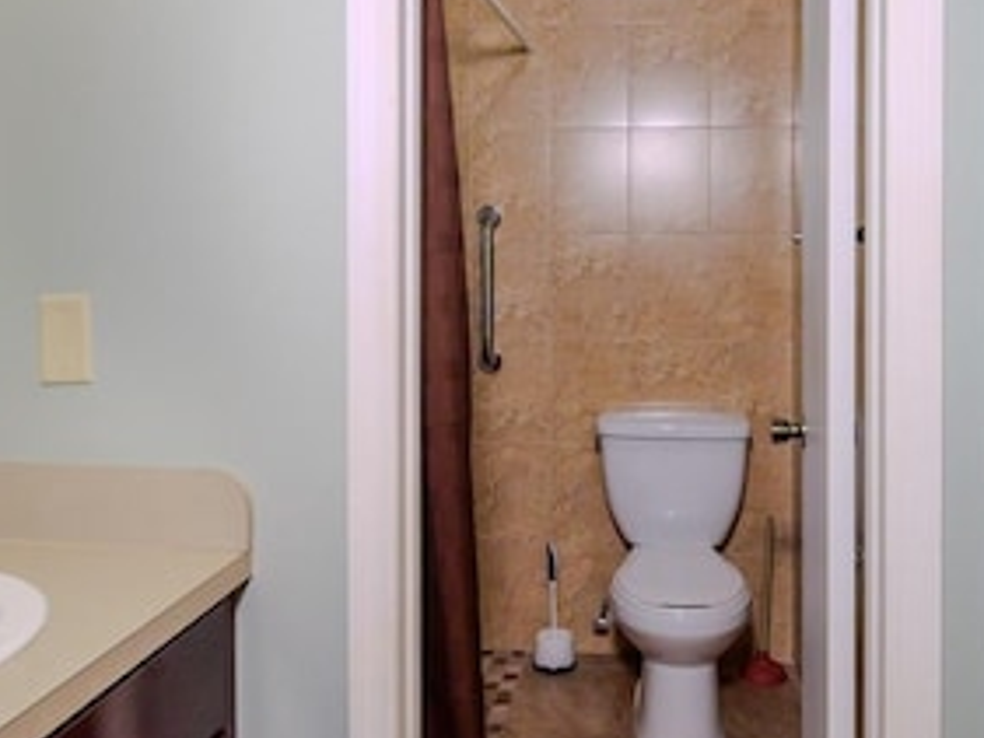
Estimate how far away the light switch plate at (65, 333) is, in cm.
121.3
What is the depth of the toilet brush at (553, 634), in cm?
265.2
